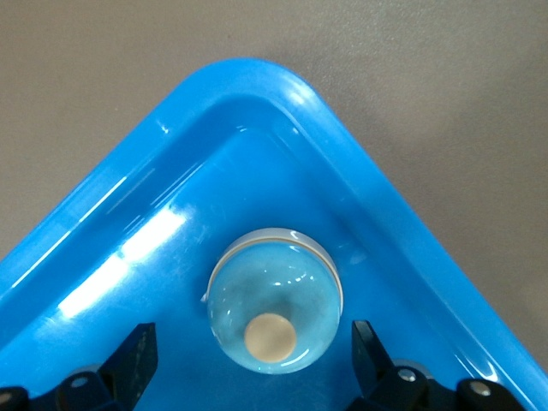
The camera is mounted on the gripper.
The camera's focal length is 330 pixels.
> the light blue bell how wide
5.7 centimetres
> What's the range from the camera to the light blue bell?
12.9 centimetres
